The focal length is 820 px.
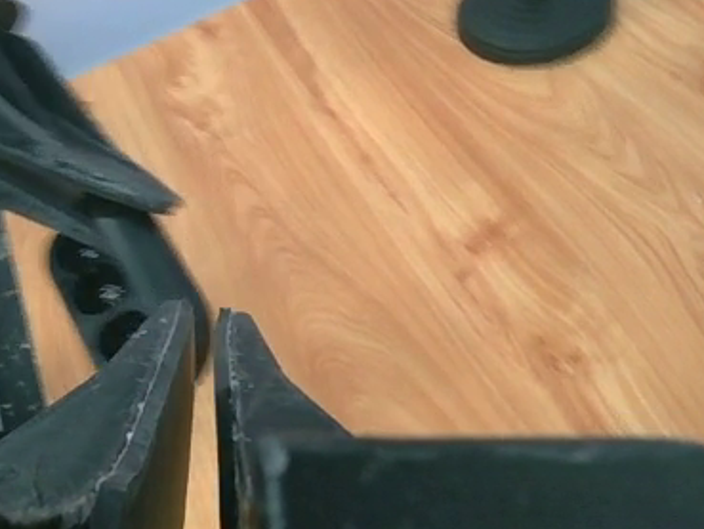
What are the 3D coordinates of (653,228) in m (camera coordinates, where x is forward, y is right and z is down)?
(0.492, 0.168, -0.021)

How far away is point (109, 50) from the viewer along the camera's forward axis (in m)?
0.734

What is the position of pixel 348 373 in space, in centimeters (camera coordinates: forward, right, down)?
(46.5, -0.4, 6.0)

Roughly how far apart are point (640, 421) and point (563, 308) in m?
0.072

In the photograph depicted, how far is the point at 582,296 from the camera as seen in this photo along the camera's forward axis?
471mm

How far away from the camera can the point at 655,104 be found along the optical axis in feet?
1.786

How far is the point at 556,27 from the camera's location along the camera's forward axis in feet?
1.899

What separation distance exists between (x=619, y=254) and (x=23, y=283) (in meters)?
0.378

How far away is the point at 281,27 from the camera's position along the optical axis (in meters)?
0.653

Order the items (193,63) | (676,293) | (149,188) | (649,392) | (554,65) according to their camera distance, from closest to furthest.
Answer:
1. (149,188)
2. (649,392)
3. (676,293)
4. (554,65)
5. (193,63)

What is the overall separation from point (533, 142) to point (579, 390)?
0.572ft

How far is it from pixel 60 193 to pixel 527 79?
428 mm

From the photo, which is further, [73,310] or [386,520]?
[73,310]

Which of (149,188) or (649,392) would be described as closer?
(149,188)

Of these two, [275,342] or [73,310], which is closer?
[73,310]

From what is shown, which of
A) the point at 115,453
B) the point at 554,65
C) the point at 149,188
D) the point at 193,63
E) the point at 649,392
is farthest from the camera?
the point at 193,63

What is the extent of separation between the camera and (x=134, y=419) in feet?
0.294

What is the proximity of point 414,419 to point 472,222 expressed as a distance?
133 millimetres

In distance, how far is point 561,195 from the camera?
20.23 inches

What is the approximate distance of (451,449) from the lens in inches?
1.40

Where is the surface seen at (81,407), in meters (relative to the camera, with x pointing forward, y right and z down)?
(0.092, -0.031, 0.017)

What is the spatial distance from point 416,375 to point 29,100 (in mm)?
288

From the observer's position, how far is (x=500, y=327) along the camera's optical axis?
46.8 cm
